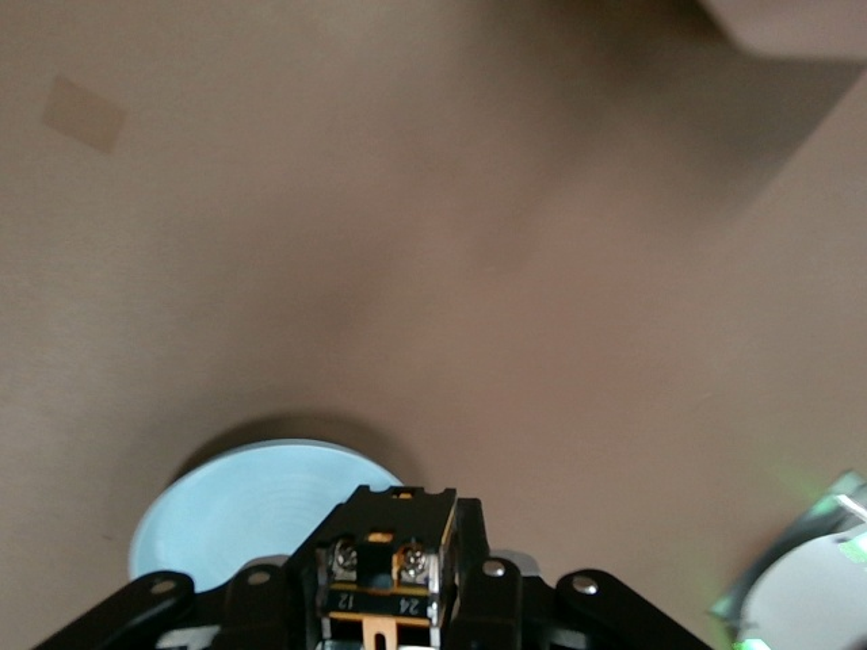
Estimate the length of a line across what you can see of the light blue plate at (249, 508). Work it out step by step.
Real size ~ 16.0 cm
Opposite edges: (129, 559), (365, 457)
Size in pixels = sqrt((365 - 129)**2 + (559 - 457)**2) = 257 px
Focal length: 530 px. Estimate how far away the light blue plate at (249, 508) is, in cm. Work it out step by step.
Distance from the camera = focal length * real size / size in pixels = 530 * 16.0 / 257 = 33.0 cm
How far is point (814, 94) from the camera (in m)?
0.327
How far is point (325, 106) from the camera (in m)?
0.266
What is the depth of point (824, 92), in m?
0.328
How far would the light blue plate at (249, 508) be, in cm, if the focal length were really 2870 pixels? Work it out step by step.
Distance from the camera = focal length * real size / size in pixels = 2870 * 16.0 / 257 = 178.7 cm
